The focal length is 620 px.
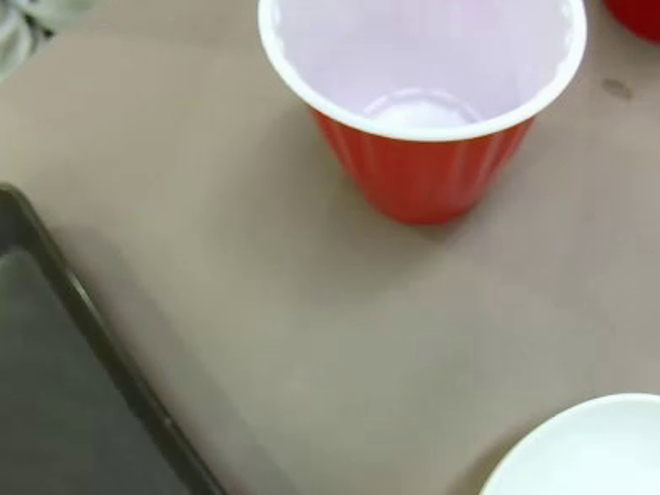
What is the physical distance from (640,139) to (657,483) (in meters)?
0.155

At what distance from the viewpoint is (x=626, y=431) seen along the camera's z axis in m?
0.192

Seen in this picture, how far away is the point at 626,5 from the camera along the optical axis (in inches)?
10.60

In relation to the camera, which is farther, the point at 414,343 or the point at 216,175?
the point at 216,175

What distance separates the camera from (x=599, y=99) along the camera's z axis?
0.272 meters

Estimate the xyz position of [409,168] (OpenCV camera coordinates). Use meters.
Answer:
(0.024, -0.024, 0.183)

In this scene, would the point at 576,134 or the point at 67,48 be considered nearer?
the point at 576,134

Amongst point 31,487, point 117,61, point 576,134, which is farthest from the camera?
point 117,61

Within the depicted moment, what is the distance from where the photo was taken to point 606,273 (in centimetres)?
24.5

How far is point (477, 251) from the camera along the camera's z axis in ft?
0.830

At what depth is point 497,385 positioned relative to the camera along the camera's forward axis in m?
0.234

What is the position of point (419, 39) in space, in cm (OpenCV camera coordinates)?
(3.7, -8.4, 23.7)

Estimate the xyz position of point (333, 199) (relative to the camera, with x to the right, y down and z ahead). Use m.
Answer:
(0.002, -0.021, 0.267)

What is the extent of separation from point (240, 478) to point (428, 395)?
0.082 metres

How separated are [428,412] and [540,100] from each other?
13.0cm

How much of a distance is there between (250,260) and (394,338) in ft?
0.228

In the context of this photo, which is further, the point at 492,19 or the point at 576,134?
the point at 576,134

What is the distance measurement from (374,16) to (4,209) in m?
0.185

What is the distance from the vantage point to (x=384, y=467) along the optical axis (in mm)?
228

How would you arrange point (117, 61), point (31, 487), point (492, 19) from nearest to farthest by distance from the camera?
point (492, 19), point (31, 487), point (117, 61)

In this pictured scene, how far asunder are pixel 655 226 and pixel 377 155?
15.1 centimetres

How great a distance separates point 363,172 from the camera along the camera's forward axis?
20.5 cm

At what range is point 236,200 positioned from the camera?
0.890 feet
